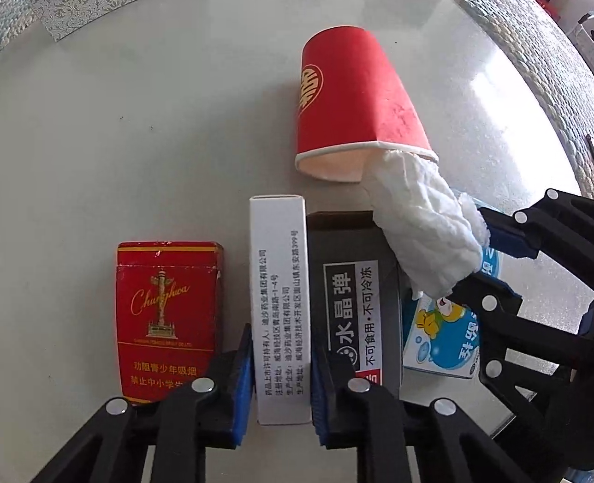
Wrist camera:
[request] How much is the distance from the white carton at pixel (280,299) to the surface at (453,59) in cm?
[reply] It's about 28.2 cm.
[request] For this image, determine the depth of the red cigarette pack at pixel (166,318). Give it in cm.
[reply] 12.4 cm, roughly.
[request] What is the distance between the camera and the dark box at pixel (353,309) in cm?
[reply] It's about 13.2 cm away.
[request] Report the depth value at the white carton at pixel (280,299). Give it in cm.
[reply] Somewhere near 9.4 cm.
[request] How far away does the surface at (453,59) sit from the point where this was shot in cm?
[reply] Its depth is about 20.7 cm.
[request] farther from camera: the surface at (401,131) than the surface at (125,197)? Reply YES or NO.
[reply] NO
